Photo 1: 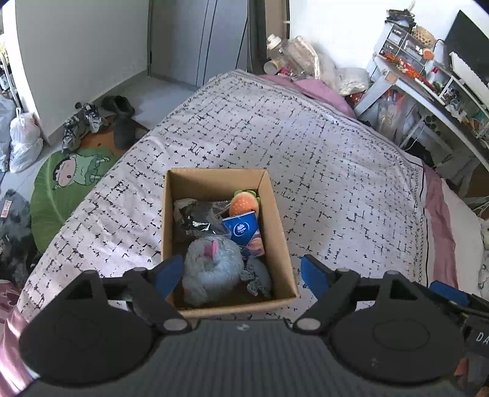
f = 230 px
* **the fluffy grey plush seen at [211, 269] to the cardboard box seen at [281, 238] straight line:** 10 cm
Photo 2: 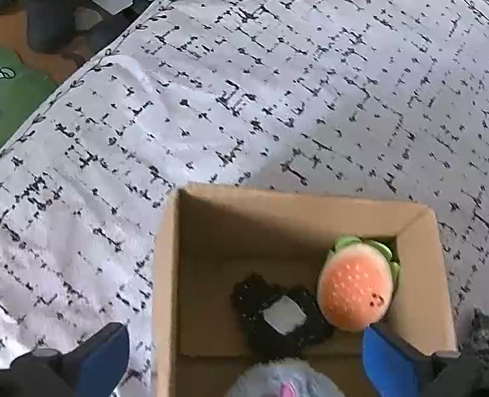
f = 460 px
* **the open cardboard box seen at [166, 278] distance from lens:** 23 cm
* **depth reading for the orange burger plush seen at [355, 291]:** 29 cm
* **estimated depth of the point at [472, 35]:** 51 cm
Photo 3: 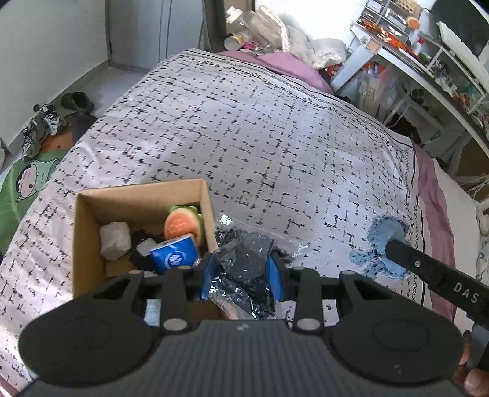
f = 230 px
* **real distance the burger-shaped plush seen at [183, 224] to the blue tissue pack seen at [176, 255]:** 4 cm
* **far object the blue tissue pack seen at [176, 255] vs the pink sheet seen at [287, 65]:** The pink sheet
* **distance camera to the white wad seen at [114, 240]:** 25 cm
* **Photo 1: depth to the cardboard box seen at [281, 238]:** 29 cm
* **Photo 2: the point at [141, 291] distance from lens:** 31 cm
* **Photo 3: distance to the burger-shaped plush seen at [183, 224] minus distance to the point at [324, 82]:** -39 cm
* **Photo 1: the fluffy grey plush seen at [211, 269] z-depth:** 28 cm
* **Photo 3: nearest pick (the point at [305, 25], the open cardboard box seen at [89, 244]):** The open cardboard box seen at [89, 244]
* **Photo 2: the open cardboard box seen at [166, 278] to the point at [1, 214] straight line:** 16 cm
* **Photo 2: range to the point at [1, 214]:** 30 cm
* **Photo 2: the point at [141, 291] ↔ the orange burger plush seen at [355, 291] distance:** 15 cm
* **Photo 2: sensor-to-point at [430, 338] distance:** 25 cm
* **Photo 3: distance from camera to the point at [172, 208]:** 28 cm
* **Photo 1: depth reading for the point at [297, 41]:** 71 cm
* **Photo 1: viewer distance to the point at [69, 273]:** 28 cm
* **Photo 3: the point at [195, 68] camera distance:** 51 cm
